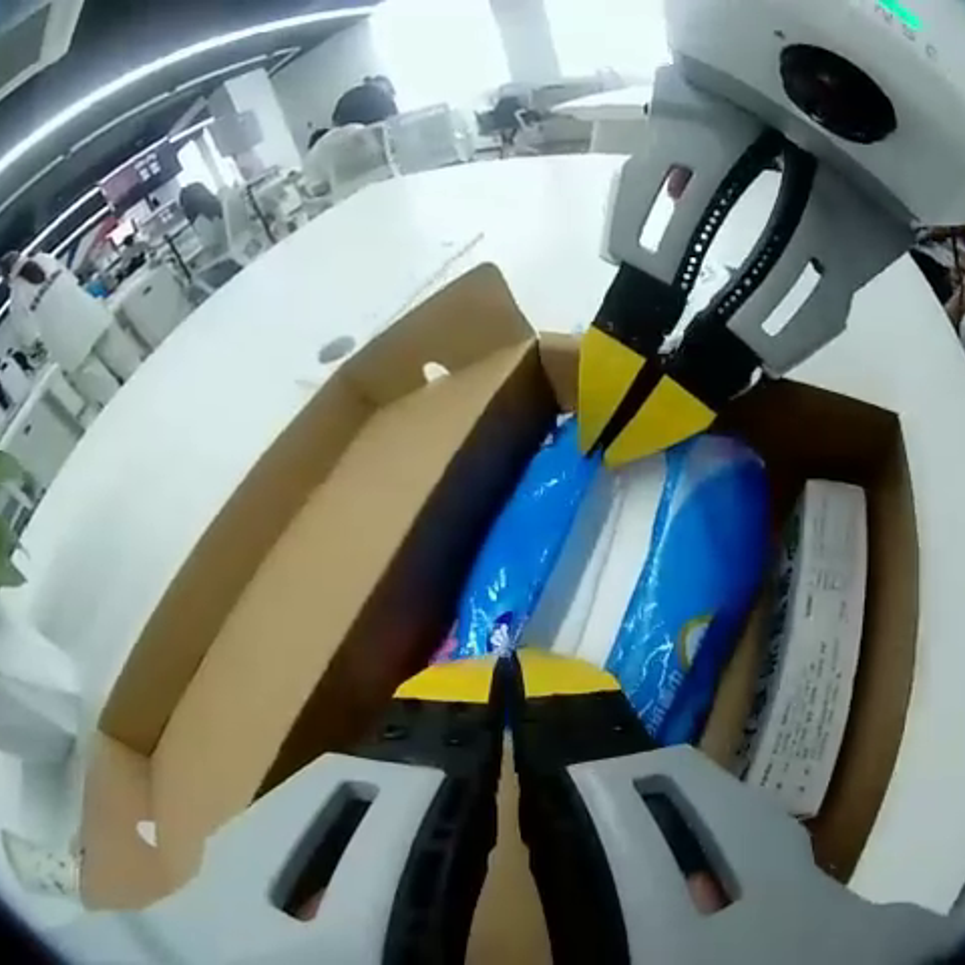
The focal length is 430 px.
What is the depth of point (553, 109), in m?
1.66
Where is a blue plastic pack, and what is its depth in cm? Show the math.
Position in the image: (519, 553)
Edge pixels: (490, 528), (556, 559)
Size in the image = sqrt((556 - 490)**2 + (559 - 528)**2) = 73 px
True size ~ 2.6 cm
Distance = focal length * true size / size in the image = 430 * 2.6 / 73 = 15.3 cm
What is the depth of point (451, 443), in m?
0.15
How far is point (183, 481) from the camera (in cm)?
32.3
